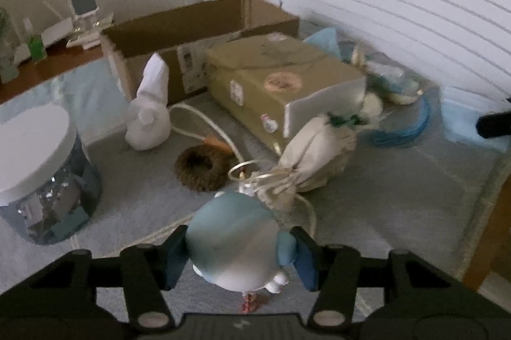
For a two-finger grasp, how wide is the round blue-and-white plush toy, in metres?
0.050

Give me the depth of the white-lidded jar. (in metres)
0.161

